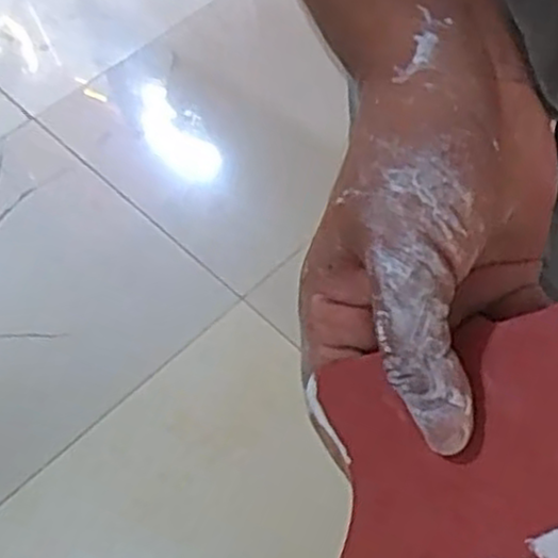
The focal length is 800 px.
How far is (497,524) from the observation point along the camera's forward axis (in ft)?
0.767

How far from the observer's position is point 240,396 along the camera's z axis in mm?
1290

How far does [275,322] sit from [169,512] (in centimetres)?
34.2

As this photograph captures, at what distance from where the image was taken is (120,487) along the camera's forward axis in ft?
3.998

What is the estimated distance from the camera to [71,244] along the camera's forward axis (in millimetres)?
1572

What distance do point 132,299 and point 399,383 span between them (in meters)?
1.418

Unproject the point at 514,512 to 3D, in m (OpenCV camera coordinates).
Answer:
(0.071, 0.070, 0.232)

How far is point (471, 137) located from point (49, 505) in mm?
1100

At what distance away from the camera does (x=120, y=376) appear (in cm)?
158.0

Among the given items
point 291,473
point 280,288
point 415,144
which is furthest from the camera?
point 280,288

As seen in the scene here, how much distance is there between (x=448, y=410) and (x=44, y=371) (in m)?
1.358

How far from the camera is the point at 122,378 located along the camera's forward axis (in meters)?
1.584

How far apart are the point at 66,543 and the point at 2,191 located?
2.248 feet

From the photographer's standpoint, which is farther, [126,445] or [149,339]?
[149,339]

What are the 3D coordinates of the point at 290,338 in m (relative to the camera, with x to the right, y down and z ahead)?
(0.023, 0.099, 1.340)

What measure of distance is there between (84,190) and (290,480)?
2.379 feet

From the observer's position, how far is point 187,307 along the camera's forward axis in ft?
5.437

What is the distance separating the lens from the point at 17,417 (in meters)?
1.460

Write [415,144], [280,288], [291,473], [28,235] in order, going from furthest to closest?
[28,235], [280,288], [291,473], [415,144]

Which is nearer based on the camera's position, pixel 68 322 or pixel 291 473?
pixel 291 473

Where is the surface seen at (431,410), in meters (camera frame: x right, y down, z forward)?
(0.046, 0.039, 0.233)

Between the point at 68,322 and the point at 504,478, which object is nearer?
the point at 504,478

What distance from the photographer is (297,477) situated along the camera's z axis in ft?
4.013
